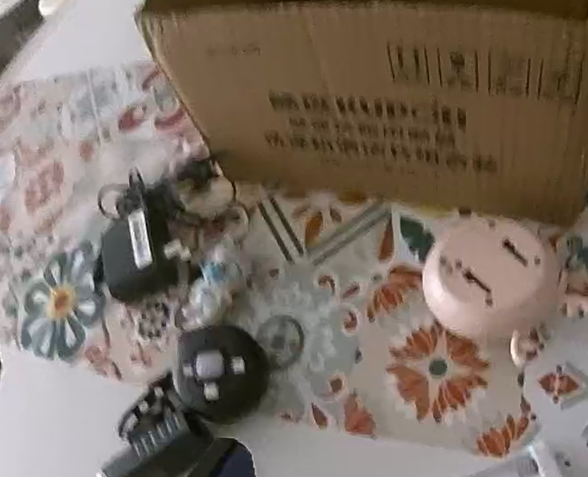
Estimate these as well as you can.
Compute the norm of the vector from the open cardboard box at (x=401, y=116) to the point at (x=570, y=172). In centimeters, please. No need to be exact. 9 centimeters
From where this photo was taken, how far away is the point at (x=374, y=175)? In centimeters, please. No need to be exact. 32 centimeters
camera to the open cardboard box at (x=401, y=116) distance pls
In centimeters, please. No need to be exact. 26 centimeters
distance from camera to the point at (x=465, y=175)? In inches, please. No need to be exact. 11 inches
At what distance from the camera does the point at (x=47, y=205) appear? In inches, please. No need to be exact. 18 inches
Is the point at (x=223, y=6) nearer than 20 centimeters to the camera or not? no
